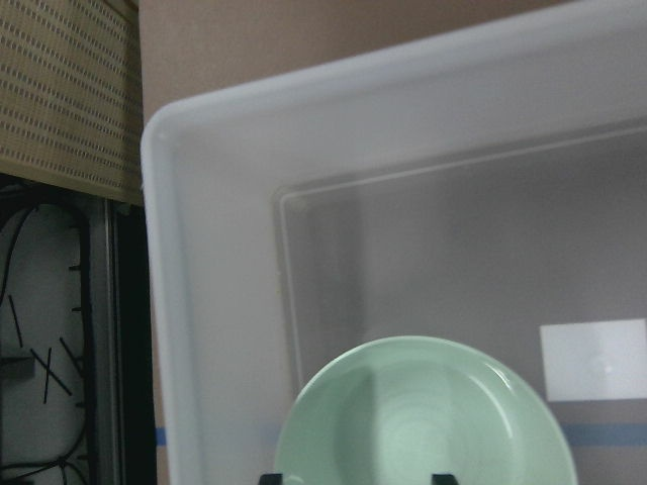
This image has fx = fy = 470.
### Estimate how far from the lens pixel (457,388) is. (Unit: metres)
0.228

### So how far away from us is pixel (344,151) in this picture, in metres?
0.239

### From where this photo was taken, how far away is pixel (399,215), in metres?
0.253

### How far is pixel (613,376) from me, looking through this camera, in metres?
0.232

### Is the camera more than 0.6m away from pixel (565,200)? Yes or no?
no

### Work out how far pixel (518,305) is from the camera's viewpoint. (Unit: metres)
0.242

